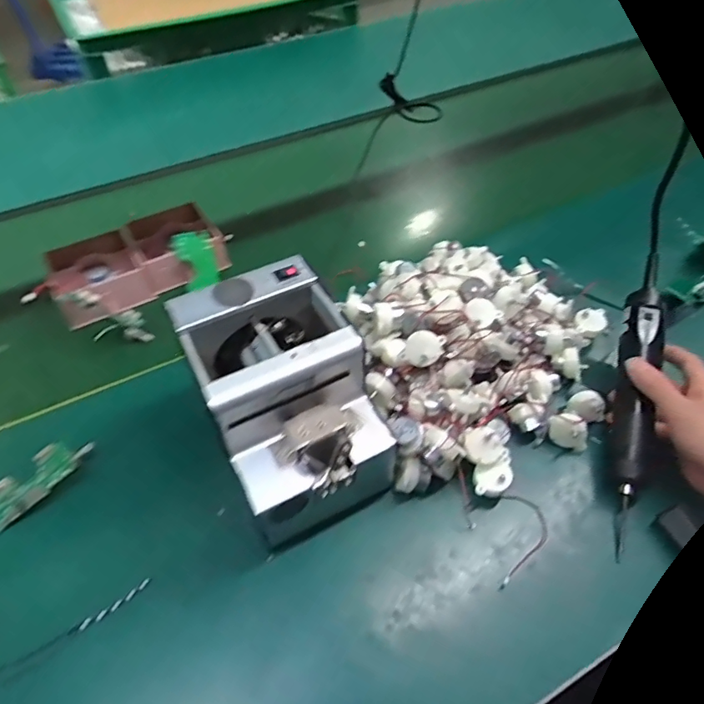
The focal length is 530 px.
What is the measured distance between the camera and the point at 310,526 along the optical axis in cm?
46.7

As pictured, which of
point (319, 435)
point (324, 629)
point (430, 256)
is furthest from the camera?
point (430, 256)

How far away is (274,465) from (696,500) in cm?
36.2

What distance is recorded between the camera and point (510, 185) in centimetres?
105.1

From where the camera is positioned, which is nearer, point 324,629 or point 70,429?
point 324,629

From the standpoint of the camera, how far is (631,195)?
1.00 meters

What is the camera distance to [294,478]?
0.41 metres

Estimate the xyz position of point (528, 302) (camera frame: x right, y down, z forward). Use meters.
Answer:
(0.192, -0.054, 0.578)

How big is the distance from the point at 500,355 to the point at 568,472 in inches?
5.01

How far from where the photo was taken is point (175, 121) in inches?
50.06

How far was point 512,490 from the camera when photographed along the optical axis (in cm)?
48.6

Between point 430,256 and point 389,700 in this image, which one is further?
point 430,256

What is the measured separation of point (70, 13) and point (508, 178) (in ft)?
3.30

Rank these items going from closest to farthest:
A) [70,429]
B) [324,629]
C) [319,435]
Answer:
1. [319,435]
2. [324,629]
3. [70,429]

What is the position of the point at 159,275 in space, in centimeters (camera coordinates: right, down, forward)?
(-23.9, -9.5, 66.0)

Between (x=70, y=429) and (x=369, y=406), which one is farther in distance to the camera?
(x=70, y=429)

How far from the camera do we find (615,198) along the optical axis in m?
1.02

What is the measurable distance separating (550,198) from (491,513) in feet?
2.61

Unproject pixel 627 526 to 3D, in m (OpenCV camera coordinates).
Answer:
(0.241, 0.153, 0.464)

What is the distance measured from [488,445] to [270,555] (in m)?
0.21

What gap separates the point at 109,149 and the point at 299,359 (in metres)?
1.08

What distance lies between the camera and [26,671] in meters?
0.40

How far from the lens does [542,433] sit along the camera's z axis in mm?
511
